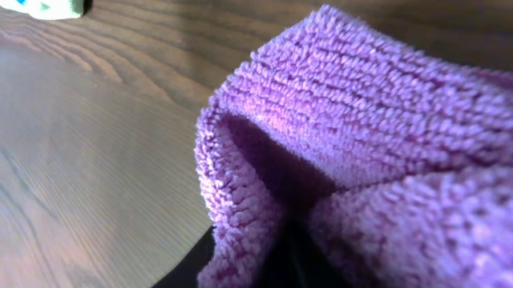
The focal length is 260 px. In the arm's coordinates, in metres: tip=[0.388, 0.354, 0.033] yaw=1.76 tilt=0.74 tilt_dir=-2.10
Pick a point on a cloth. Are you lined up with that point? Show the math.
Cloth: at (355, 139)
Going straight down, the gripper lands at: (301, 215)
Error right in the image ≈ 0.036 m
Error up in the image ≈ 0.036 m
Image right, in the arm's axes = (cos(yaw), sin(yaw)) = (cos(1.76), sin(1.76)) = (-0.188, 0.982)
Image up, in the arm's axes = (-sin(yaw), cos(yaw)) = (-0.982, -0.188)
Move = error right × image right + error up × image up = 0.036 × (-0.188, 0.982) + 0.036 × (-0.982, -0.188) = (-0.042, 0.029) m
Goal = tip + move = (0.388, 0.354) + (-0.042, 0.029) = (0.346, 0.383) m
Distance to move = √((-0.042)² + 0.029²) = 0.051 m
Lined up (within 0.02 m)? 0.051 ≥ 0.02, so no
